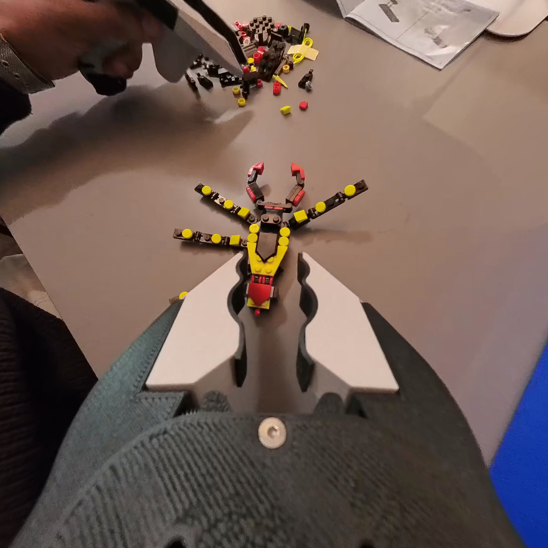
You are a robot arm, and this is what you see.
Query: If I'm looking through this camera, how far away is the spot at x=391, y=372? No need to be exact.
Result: ~0.07 meters
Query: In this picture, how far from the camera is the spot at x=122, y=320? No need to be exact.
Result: ~0.18 meters
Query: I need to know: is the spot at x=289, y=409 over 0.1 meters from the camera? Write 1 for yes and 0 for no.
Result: 1
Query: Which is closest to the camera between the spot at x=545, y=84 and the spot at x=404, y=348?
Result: The spot at x=404, y=348
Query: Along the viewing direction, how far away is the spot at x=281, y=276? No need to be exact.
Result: ~0.19 meters
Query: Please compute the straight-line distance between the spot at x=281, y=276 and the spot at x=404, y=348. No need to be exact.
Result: ~0.12 meters
